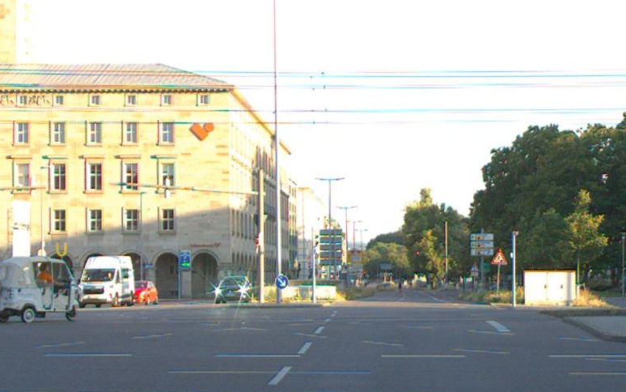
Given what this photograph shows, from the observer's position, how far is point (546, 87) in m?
38.8

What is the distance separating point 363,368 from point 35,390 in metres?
5.41

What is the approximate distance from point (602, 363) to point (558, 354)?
1906mm

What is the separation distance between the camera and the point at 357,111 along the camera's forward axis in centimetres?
3614

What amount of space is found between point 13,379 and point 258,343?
8.43m

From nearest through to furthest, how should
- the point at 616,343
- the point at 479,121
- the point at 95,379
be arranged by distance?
the point at 95,379
the point at 616,343
the point at 479,121

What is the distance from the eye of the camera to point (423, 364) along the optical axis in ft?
68.3

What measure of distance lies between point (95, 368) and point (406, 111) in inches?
693

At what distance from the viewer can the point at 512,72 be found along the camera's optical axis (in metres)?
36.2

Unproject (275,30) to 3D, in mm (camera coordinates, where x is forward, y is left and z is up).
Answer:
(60260, 1664, 7136)

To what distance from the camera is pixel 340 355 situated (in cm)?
2284

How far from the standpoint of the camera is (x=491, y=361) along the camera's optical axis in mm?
21361

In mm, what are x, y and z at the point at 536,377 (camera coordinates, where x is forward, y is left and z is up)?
(18237, -3168, -2444)

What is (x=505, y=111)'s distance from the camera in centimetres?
3630

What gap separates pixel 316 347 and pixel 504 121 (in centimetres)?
1605

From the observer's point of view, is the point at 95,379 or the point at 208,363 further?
the point at 208,363

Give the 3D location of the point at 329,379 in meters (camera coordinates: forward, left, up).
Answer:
(18.25, -0.23, -2.45)

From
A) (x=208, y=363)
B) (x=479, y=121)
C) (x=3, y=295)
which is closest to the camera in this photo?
(x=208, y=363)

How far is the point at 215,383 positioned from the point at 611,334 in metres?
11.0

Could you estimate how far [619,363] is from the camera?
67.9ft

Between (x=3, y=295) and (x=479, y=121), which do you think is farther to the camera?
(x=479, y=121)

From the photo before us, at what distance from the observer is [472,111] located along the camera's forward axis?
36.3 m
